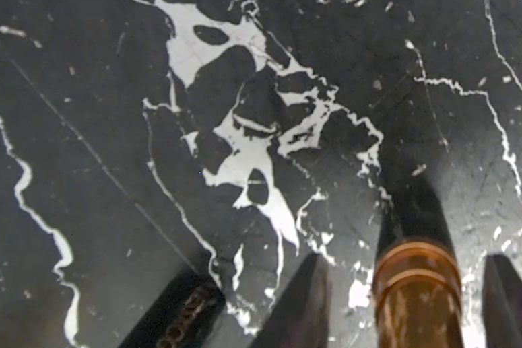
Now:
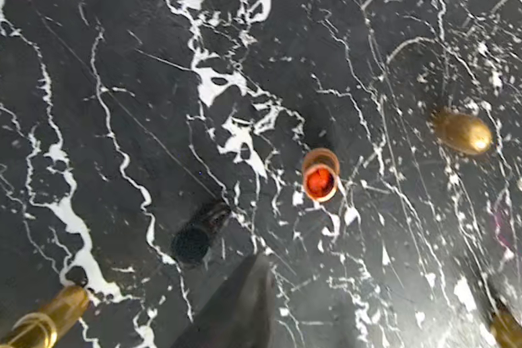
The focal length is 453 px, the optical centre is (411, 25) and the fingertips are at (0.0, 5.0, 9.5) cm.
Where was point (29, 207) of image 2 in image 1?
out of view
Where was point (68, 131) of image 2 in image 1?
out of view
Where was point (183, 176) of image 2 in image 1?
[135, 221]
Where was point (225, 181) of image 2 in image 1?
[217, 242]
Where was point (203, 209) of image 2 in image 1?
[173, 291]
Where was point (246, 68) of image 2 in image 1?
[268, 13]
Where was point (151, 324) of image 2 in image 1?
out of view
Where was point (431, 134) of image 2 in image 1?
out of view
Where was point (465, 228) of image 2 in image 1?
out of view
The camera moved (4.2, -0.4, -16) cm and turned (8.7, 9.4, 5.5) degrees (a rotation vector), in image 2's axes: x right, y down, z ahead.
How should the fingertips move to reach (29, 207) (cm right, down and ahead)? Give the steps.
Same point in image 1: out of view, so can't triangulate
Depth by eye: about 24.9 cm
Right of the camera: about -21.0 cm
Down from the camera: about 9.4 cm
Offset = (right, down, depth) - fingertips = (-21.0, 9.4, 24.9) - (0.0, 5.0, 9.5) = (-21.0, 4.4, 15.4) cm
Is that point where the fingertips would close? no
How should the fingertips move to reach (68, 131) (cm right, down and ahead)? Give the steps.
Same point in image 1: out of view, so can't triangulate
Depth by eye: about 25.6 cm
Right of the camera: about -19.4 cm
Down from the camera: about 5.6 cm
Offset = (right, down, depth) - fingertips = (-19.4, 5.6, 25.6) - (0.0, 5.0, 9.5) = (-19.4, 0.6, 16.1) cm
Is that point where the fingertips would close? no
